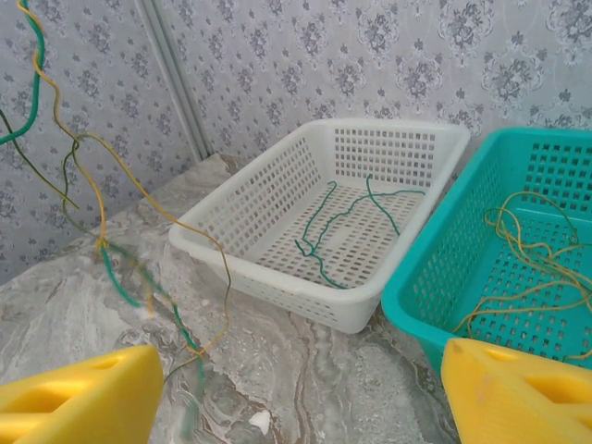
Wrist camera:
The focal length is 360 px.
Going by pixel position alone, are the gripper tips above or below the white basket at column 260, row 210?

below

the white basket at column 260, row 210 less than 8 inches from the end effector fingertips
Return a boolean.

false

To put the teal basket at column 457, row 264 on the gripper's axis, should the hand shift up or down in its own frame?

down

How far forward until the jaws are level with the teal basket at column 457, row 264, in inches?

9.8

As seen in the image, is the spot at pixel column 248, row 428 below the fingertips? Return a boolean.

true

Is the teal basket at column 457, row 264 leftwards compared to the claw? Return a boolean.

false

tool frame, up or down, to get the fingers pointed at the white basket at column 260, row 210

down

